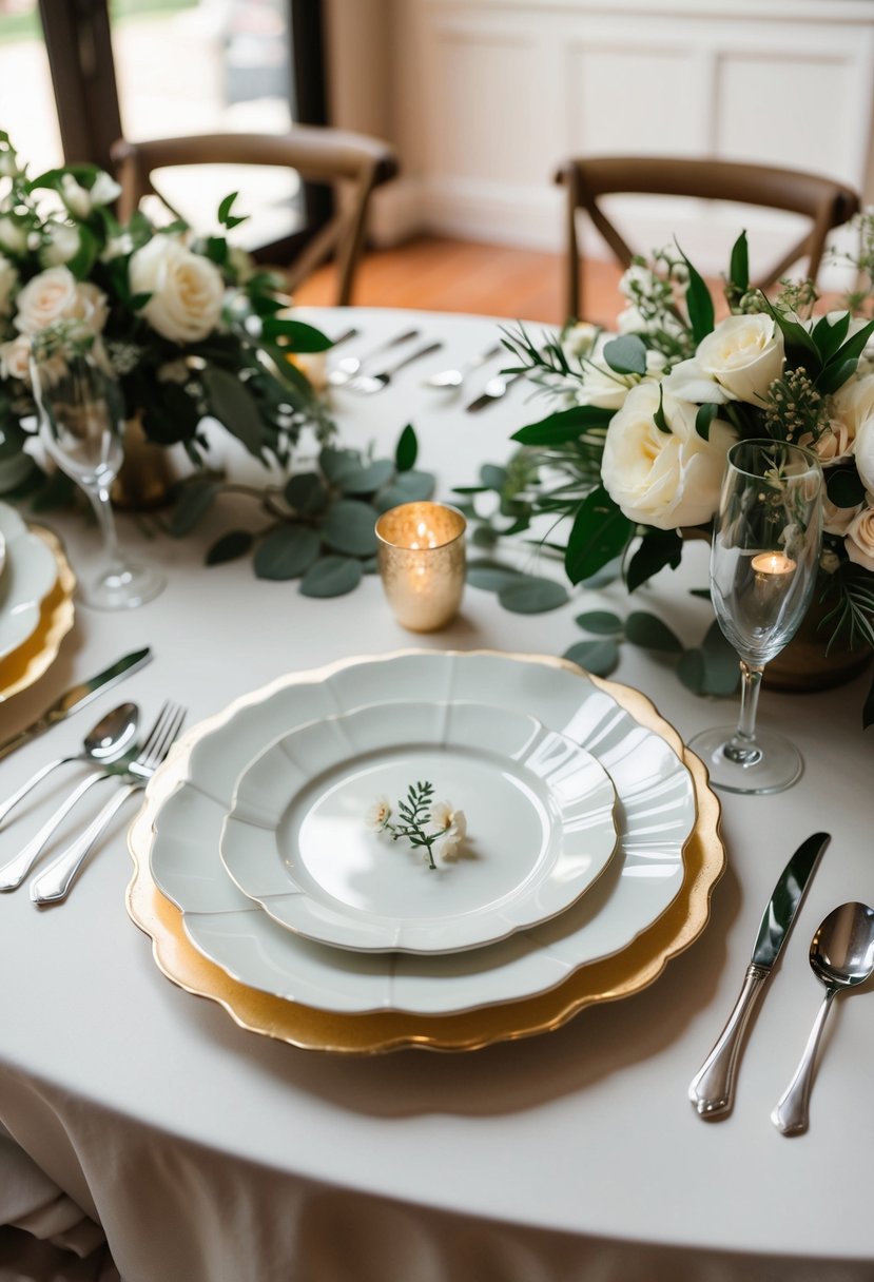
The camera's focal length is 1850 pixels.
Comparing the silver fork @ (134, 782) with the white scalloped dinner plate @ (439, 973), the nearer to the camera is the white scalloped dinner plate.
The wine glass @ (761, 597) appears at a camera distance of 103 cm.
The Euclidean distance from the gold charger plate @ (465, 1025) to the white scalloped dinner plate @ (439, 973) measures 3 cm.
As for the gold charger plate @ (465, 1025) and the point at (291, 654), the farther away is the point at (291, 654).
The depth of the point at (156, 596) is 133 cm.
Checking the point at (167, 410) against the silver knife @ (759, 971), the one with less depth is the silver knife @ (759, 971).
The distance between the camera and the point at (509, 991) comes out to 94 cm.
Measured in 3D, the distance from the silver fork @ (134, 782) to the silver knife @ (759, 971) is 40 cm.
